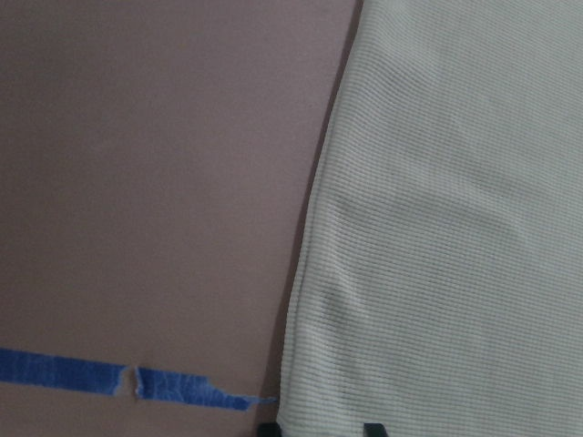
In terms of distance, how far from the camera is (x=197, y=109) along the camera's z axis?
16.2 centimetres

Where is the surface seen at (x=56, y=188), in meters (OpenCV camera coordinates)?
(-0.080, -0.011, 0.144)

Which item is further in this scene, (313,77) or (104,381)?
(313,77)

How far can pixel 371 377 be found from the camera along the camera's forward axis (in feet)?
0.553

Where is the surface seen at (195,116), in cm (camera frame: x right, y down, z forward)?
(-3.7, -4.0, 16.1)

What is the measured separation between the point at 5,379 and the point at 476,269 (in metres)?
0.185

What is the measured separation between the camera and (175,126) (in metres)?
0.159

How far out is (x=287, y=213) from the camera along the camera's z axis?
0.551 ft

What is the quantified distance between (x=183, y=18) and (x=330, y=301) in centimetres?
12.4

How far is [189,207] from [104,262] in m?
0.035

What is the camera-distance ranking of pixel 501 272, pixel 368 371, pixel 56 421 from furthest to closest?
pixel 501 272 → pixel 368 371 → pixel 56 421

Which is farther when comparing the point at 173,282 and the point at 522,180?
the point at 522,180

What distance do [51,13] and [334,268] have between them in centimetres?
14.0

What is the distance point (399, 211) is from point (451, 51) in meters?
0.084

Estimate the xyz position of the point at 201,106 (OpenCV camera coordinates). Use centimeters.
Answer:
(-3.5, -4.4, 16.2)

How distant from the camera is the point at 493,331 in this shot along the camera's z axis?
0.189 metres

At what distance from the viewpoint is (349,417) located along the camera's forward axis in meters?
0.163

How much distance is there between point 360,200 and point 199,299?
0.076 metres

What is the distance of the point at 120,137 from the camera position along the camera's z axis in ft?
0.500

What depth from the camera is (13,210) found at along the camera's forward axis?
140mm

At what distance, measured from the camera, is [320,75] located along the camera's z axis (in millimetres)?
179

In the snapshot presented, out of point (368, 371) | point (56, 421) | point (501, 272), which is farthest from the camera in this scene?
point (501, 272)

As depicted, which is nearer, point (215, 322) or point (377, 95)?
point (215, 322)
